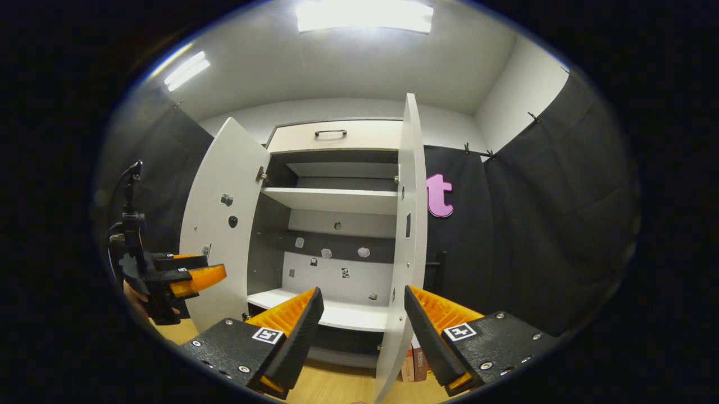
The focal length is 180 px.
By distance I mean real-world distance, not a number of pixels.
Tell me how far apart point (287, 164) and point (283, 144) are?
0.145 m

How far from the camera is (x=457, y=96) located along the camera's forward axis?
1.778m

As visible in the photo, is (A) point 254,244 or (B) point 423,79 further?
(B) point 423,79

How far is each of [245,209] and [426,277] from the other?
907 millimetres

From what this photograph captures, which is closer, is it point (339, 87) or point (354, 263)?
point (354, 263)

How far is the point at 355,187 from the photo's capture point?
82.9 centimetres

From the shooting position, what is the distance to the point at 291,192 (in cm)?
56.6

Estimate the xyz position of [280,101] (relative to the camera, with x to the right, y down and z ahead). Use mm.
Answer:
(-1238, -1822, 2108)

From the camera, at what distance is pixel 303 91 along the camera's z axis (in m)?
1.943

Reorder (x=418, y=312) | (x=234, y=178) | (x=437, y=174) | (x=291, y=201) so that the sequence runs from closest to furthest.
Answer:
(x=418, y=312) → (x=234, y=178) → (x=291, y=201) → (x=437, y=174)

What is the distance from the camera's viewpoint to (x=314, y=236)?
0.801 m

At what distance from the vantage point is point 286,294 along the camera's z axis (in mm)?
625

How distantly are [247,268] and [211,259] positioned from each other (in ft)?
0.521

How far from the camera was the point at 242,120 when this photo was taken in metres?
2.099

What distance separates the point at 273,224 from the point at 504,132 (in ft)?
7.565

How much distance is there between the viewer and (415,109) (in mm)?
256

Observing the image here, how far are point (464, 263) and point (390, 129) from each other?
2.830 ft

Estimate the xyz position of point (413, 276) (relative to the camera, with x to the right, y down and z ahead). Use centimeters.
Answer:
(5.6, 8.4, 17.0)

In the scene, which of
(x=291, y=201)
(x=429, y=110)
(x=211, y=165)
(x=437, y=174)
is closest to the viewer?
(x=211, y=165)

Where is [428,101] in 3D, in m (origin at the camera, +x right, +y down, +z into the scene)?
(0.980, -1.707, 2.036)

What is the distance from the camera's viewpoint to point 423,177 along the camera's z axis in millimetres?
209

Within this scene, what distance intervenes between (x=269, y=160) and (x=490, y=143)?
7.512ft

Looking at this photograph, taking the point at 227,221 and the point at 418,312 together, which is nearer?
the point at 418,312
